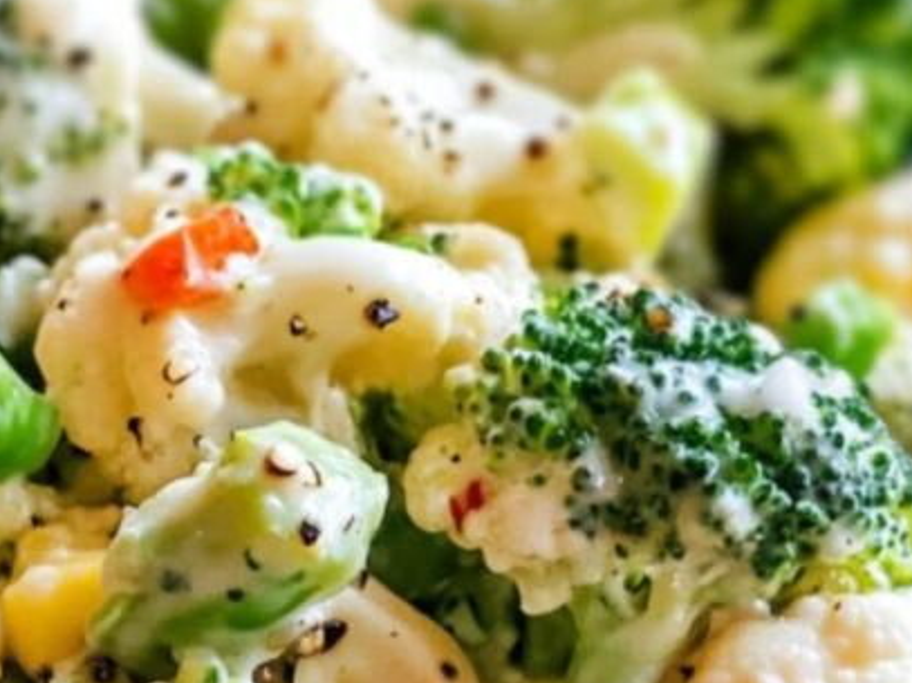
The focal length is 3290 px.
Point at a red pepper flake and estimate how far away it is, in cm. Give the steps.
Position in the image: (191, 260)
Opposite edges: (133, 298), (252, 222)
Apparent size = √((252 - 133)² + (298 - 222)²) = 141 px
Actual size ≈ 1.0 cm
Distance = focal length × actual size / apparent size = 3290 × 1.0 / 141 = 23.3 cm
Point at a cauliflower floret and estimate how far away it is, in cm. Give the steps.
Position in the image: (456, 124)
Opposite edges: (218, 34), (680, 209)
Apparent size = √((680 - 218)² + (209 - 34)²) = 494 px
Actual size ≈ 4.0 cm
Distance = focal length × actual size / apparent size = 3290 × 4.0 / 494 = 26.6 cm
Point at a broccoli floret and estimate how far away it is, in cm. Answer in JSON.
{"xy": [666, 478], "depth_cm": 22.9}
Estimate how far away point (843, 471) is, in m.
0.233
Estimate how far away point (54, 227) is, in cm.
26.4
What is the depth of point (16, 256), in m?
0.264
